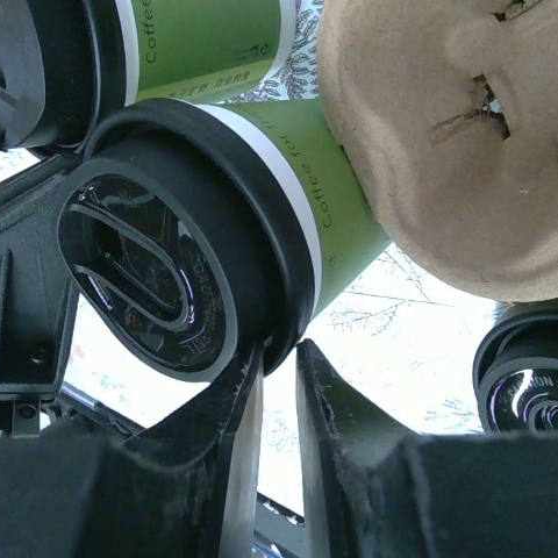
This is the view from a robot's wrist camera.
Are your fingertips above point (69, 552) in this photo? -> Yes.
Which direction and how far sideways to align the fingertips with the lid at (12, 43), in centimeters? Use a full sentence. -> The lateral move that lines the hand up with the lid at (12, 43) is 7.6 cm to the left.
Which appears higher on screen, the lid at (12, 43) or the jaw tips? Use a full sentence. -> The lid at (12, 43) is higher in the frame.
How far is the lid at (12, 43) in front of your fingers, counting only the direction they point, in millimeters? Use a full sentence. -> Moving straight along its axis, the tool tip reaches the level of the lid at (12, 43) after 60 mm.
